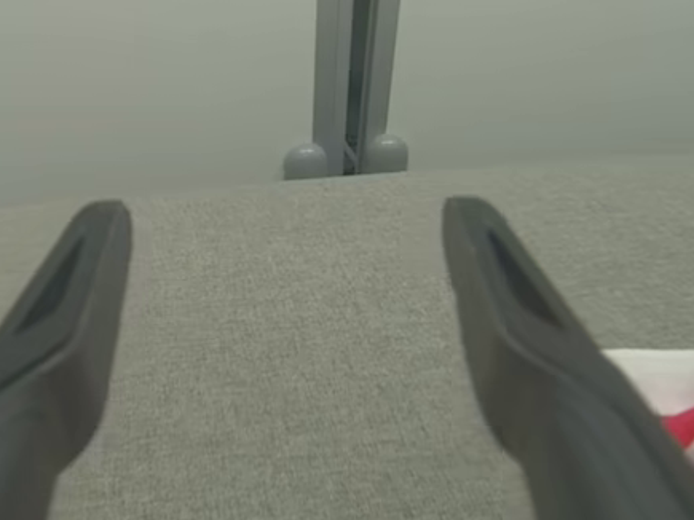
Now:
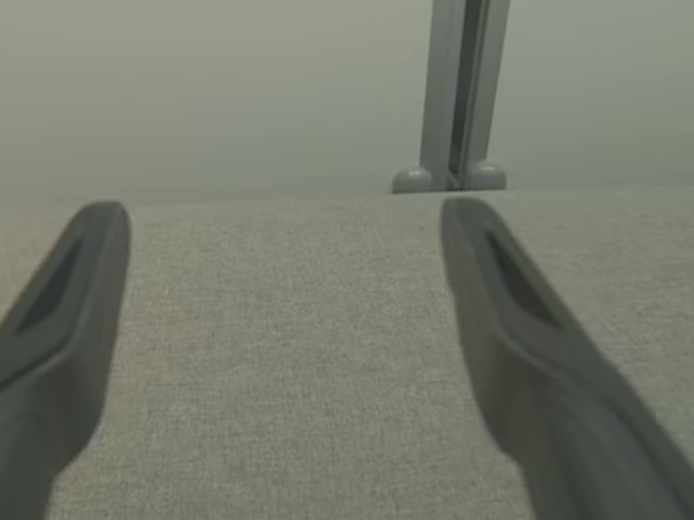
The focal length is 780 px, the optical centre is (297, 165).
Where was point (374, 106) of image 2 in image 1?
[258, 78]
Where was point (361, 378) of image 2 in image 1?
[201, 455]
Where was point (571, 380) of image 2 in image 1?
on the gripper
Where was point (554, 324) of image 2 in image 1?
on the gripper
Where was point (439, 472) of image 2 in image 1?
out of view
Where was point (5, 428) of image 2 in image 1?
on the gripper
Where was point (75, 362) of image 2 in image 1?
on the gripper
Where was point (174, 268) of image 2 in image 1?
out of view
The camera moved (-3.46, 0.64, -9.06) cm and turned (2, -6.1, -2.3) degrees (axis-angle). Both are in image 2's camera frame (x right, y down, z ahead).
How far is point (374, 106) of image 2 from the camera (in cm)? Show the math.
In image 1: (258, 78)
Lens distortion: small
Without the rotation = (258, 78) rotated by (-2, 6.1, 2.3) degrees = (344, 106)
Parallax in x = 344 - 374 = -30 px
Pixels from centre = 344 - 297 = 47 px
Depth = (focal length * move right - pixels from centre * move ahead) / parallax = (780 * (-3.46) - 47 * (-9.06)) / (-30) = (-2698.8 - (-425.82)) / (-30) = -2272.98 / (-30) = 75.8 cm
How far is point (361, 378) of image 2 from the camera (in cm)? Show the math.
In image 1: (201, 455)
Lens distortion: small
Without the rotation = (201, 455) rotated by (-2, 6.1, 2.3) degrees = (272, 481)
Parallax in y = 481 - 378 = 103 px
Pixels from centre = 481 - 165 = 316 px
Depth = (focal length * move down - pixels from centre * move ahead) / parallax = (780 * 0.64 - 316 * (-9.06)) / 103 = (499.2 - (-2862.96)) / 103 = 3362.16 / 103 = 32.6 cm
